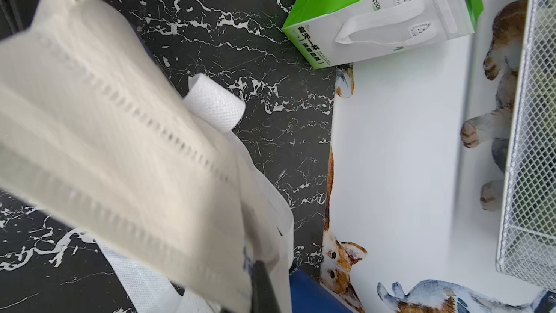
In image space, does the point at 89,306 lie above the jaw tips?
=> no
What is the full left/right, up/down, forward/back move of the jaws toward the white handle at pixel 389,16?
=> 18.1 cm to the right, 6.4 cm up, 30.5 cm forward
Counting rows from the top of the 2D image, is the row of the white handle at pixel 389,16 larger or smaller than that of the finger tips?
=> smaller
